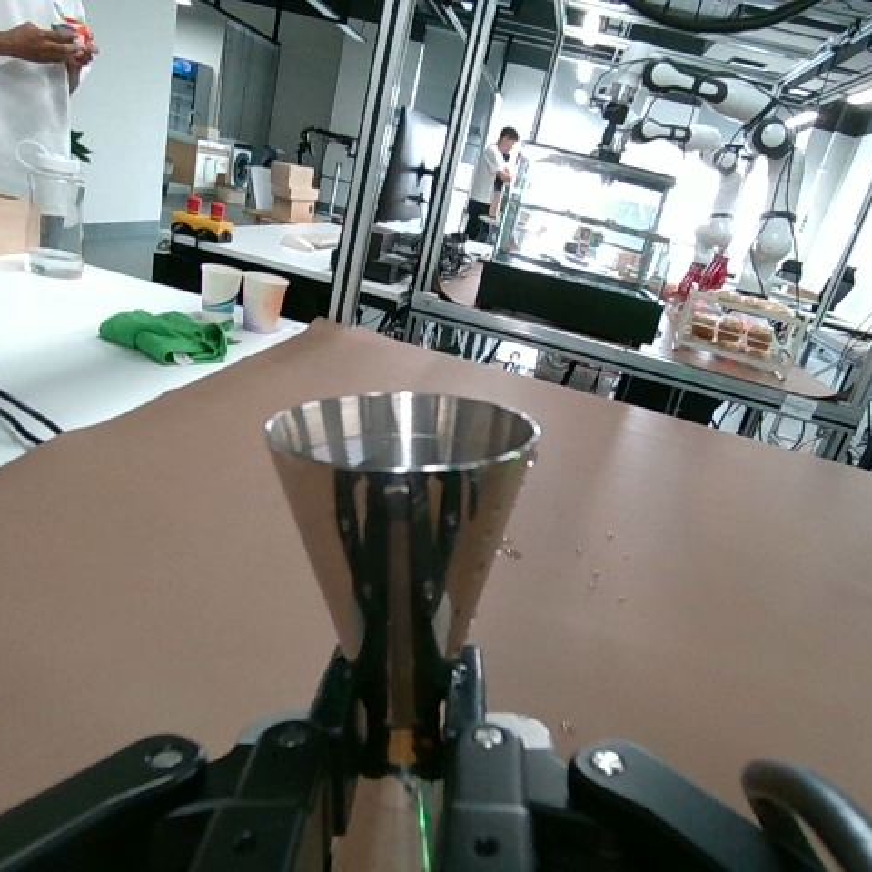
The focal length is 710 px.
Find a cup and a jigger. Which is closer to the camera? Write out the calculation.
Cup: pixel (266, 289), depth: about 114.8 cm
Jigger: pixel (402, 482), depth: about 10.5 cm
Comparison: 10.5 < 114.8
Answer: jigger
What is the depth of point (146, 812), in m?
0.102
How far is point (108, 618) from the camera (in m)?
0.434
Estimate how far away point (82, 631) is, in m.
0.419
